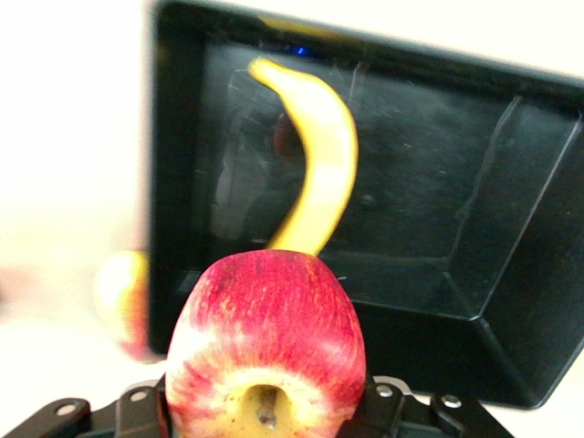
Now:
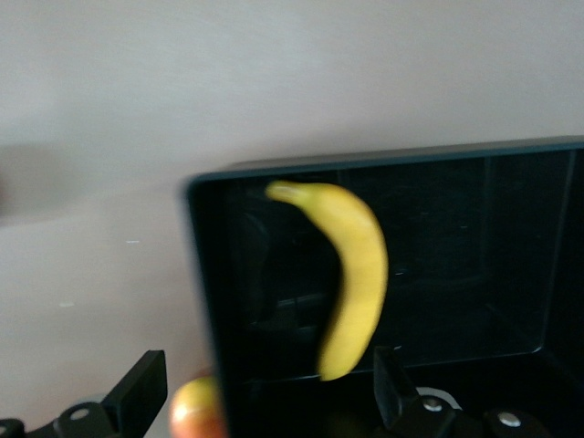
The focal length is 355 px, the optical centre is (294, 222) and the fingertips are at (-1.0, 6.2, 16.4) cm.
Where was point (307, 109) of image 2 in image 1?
out of view
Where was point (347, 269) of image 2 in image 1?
[311, 174]
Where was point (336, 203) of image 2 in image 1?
[317, 99]
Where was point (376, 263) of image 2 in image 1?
[342, 173]
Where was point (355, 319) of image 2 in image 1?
[307, 226]
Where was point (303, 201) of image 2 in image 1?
[286, 88]
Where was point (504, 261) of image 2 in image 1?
[471, 220]
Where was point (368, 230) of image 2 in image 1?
[342, 136]
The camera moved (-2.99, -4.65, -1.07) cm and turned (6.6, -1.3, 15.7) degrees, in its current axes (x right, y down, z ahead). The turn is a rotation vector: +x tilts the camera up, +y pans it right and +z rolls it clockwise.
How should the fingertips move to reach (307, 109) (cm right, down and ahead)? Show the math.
Same point in image 1: out of view, so can't triangulate
Estimated depth ≈ 27.8 cm
Right of the camera ≈ 1.0 cm
Down from the camera ≈ -9.0 cm
From the fingertips = (right, down, depth) - fingertips = (1.0, -9.0, 27.8) - (-1.0, 6.2, 16.4) = (2.0, -15.2, 11.4) cm
Between the fingers? no
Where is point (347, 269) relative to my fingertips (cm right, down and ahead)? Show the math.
Same point in image 1: (311, 174)
Lens distortion: small
With the camera's turn undone = (311, 174) rotated by (-6.6, 1.3, -15.7) degrees = (311, 211)
Shift in y = 211 - 269 = -58 px
Pixels from centre = 211 - 222 = -11 px
Depth = (focal length × move down - pixels from centre × move ahead) / shift = (355 × (-4.65) - (-11) × (-1.07)) / (-58) = (-1650.75 - 11.77) / (-58) = -1662.52 / (-58) = 28.7 cm
Right of the camera = (x - centre x) × depth / focal length = (347 - 294) × 28.7 / 355 = 4.3 cm
Down from the camera = (y - centre y) × depth / focal length = (269 - 222) × 28.7 / 355 = 3.8 cm
From the fingertips = (right, down, depth) - fingertips = (4.3, 3.8, 28.7) - (-1.0, 6.2, 16.4) = (5.3, -2.4, 12.3) cm
Between the fingers? no
